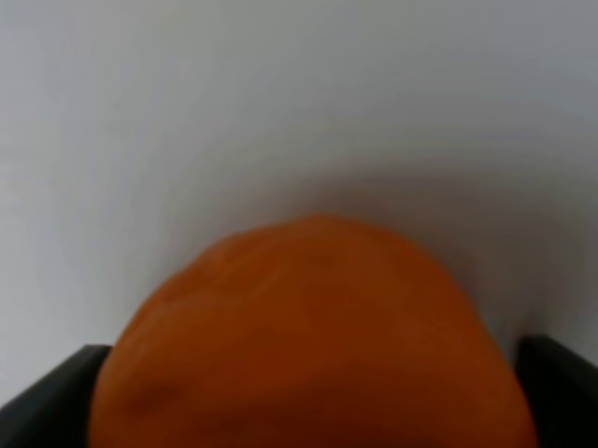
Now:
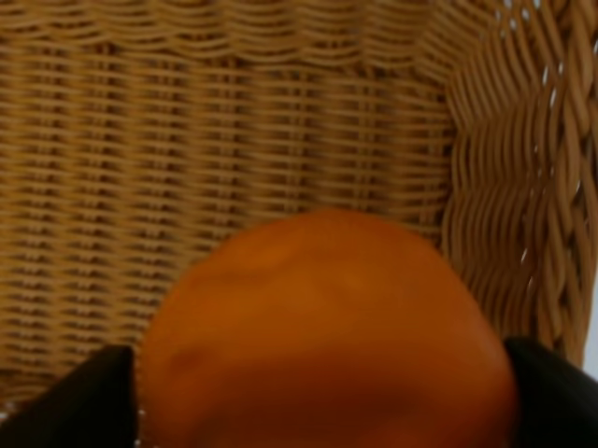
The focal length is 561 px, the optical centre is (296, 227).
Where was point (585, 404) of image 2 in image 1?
on the gripper
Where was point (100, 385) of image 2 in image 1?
on the gripper
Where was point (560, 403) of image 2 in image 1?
on the gripper
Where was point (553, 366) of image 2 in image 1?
on the gripper
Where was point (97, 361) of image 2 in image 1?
on the gripper
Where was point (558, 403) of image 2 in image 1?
on the gripper
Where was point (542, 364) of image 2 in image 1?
on the gripper
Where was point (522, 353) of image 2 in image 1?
on the gripper
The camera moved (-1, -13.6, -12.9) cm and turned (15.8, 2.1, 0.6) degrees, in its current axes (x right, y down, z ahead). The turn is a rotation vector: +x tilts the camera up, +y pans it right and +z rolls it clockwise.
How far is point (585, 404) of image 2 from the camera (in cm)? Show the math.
Match in image 1: it moves with the camera, so can't triangulate
Depth by eye ≈ 8.8 cm
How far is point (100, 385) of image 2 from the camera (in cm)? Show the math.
Match in image 1: it moves with the camera, so can't triangulate
Depth by eye ≈ 10.1 cm
